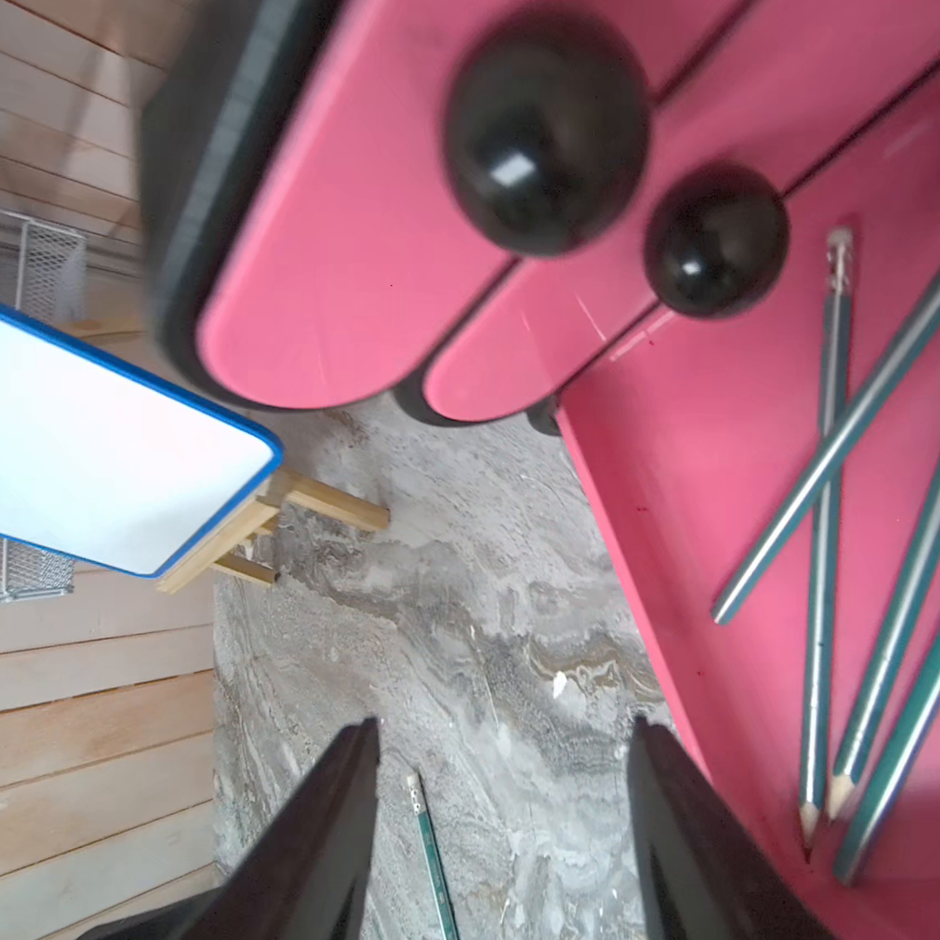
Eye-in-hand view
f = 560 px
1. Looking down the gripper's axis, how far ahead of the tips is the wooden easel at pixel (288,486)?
about 0.215 m
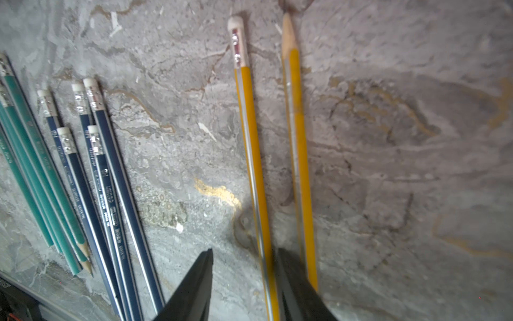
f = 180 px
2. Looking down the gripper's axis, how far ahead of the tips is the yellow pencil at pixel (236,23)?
about 0.035 m
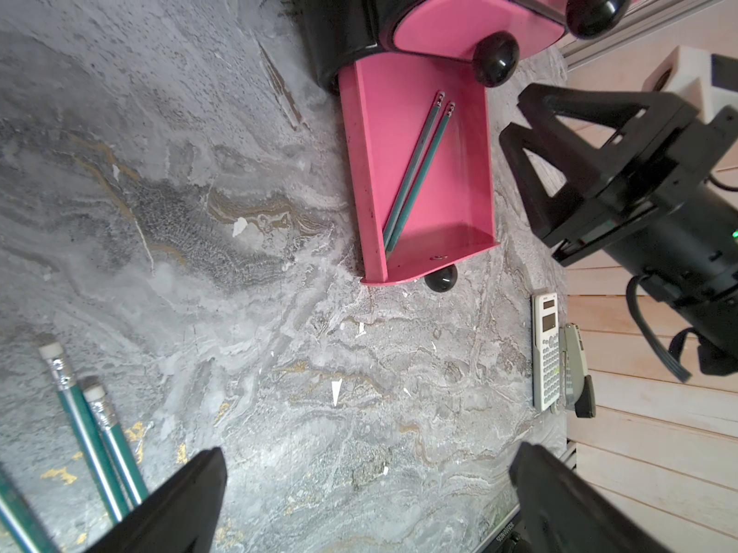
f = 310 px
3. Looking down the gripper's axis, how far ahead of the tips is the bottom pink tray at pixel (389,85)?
about 0.226 m
